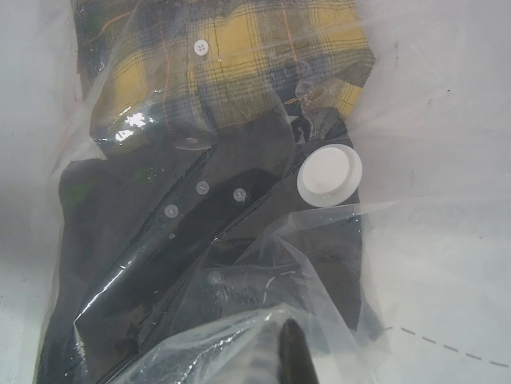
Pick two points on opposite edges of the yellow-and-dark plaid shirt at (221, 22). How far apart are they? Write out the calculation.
Actual size ≈ 29.2 cm
Edge pixels: (78, 41), (354, 5)
Apparent size = √((354 - 78)² + (41 - 5)²) = 278 px
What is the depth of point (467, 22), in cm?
29.3
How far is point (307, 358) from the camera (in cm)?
7.7
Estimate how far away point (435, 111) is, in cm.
27.5
